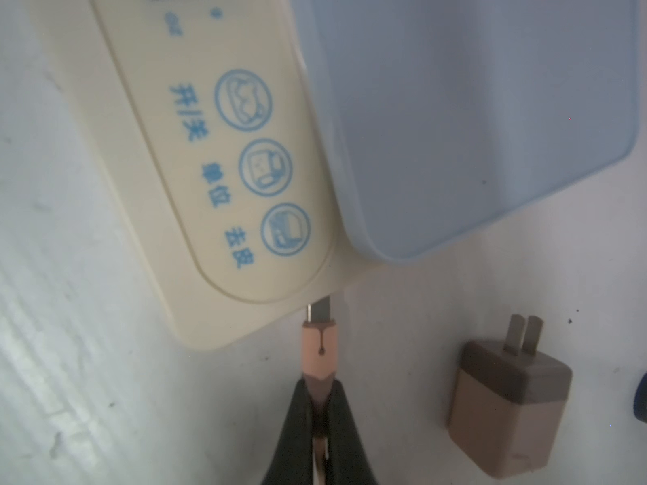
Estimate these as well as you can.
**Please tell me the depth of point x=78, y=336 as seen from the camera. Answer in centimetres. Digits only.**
6.8

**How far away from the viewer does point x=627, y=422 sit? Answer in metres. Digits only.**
0.213

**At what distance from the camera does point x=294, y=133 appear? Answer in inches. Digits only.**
2.6

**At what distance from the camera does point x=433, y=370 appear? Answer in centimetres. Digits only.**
12.2

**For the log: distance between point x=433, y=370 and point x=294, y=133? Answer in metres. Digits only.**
0.111

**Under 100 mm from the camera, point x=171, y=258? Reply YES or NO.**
YES.

